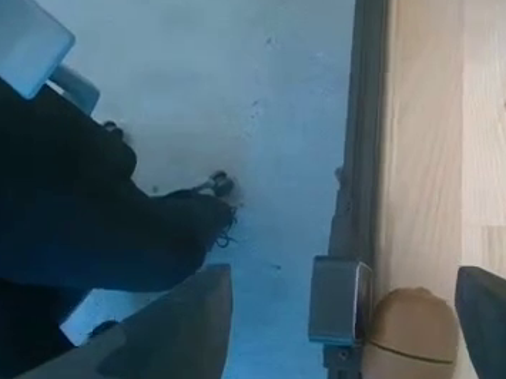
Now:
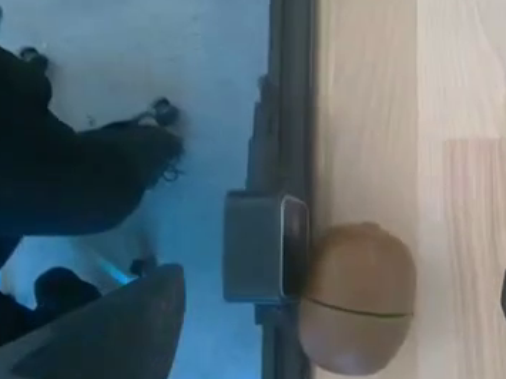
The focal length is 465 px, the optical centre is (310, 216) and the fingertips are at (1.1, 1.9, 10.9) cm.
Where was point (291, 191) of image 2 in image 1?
[362, 259]
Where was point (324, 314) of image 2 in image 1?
[384, 356]
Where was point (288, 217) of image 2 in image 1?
[361, 278]
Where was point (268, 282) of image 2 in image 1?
[344, 326]
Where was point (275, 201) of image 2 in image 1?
[353, 265]
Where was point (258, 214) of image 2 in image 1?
[339, 274]
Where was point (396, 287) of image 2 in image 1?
[443, 339]
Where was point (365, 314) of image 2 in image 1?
[417, 358]
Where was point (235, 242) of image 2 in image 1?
[320, 295]
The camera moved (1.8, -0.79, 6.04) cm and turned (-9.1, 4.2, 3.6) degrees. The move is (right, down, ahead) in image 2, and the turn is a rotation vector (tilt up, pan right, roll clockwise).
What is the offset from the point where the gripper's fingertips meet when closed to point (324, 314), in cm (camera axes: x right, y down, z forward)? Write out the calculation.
Match in image 1: (384, 356)
Lens distortion: small
Without the rotation = (384, 356) rotated by (9.1, -4.2, -3.6) degrees = (353, 274)
Shift in y = 274 - 314 = -40 px
Pixels from centre = 274 - 216 = 58 px
Depth = (focal length * move down - pixels from centre * move ahead) / shift = (465 * (-0.79) - 58 * 6.04) / (-40) = (-367.35 - 350.32) / (-40) = -717.67 / (-40) = 17.9 cm
Right of the camera = (x - centre x) * depth / focal length = (324 - 310) * 17.9 / 465 = 0.5 cm
Down from the camera = (y - centre y) * depth / focal length = (314 - 216) * 17.9 / 465 = 3.8 cm
Offset = (right, down, depth) - fingertips = (0.5, 3.8, 17.9) - (1.1, 1.9, 10.9) = (-0.6, 1.9, 7.0) cm
Between the fingers? no
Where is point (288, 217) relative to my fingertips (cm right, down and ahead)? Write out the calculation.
Match in image 1: (361, 278)
Lens distortion: small
Without the rotation = (361, 278) rotated by (9.1, -4.2, -3.6) degrees = (328, 201)
Shift in x = 328 - 288 = 40 px
Pixels from centre = 328 - 310 = 18 px
Depth = (focal length * move right - pixels from centre * move ahead) / shift = (465 * 1.8 - 18 * 6.04) / 40 = (837 - 108.72) / 40 = 728.28 / 40 = 18.2 cm
Right of the camera = (x - centre x) * depth / focal length = (288 - 310) * 18.2 / 465 = -0.9 cm
Down from the camera = (y - centre y) * depth / focal length = (217 - 216) * 18.2 / 465 = 0.0 cm
Offset = (right, down, depth) - fingertips = (-0.9, 0.0, 18.2) - (1.1, 1.9, 10.9) = (-2.0, -1.9, 7.3) cm
Between the fingers? no
